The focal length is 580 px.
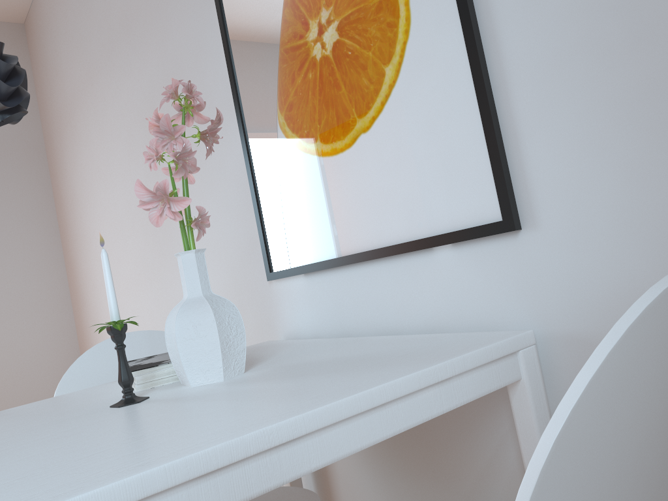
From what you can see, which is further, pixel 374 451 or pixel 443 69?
pixel 374 451

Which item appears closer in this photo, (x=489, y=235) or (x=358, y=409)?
(x=358, y=409)

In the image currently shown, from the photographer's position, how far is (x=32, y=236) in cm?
335

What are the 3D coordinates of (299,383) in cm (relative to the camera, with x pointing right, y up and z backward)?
(-3, -21, -85)

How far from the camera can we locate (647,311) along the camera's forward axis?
0.42 m

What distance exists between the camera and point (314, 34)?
1.31 m

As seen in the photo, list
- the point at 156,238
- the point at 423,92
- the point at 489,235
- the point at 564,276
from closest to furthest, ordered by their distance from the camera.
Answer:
the point at 564,276 → the point at 489,235 → the point at 423,92 → the point at 156,238

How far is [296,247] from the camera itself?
4.81 feet

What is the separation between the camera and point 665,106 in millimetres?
763

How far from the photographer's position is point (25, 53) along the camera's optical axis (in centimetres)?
349

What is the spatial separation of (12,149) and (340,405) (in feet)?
10.9

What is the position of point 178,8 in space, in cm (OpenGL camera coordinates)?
(-44, 76, -185)

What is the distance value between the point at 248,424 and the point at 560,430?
14.7 inches

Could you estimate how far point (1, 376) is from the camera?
316 cm

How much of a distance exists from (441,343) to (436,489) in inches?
15.9

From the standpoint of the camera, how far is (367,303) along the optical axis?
1.29 meters

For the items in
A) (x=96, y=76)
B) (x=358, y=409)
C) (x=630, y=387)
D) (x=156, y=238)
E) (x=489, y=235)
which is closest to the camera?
(x=630, y=387)

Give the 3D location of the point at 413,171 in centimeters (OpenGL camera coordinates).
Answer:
(19, 14, -112)

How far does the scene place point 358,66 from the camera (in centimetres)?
121

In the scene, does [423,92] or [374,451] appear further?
[374,451]

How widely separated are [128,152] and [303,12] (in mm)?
1288

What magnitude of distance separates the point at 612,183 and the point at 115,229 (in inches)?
87.7

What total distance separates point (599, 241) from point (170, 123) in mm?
743
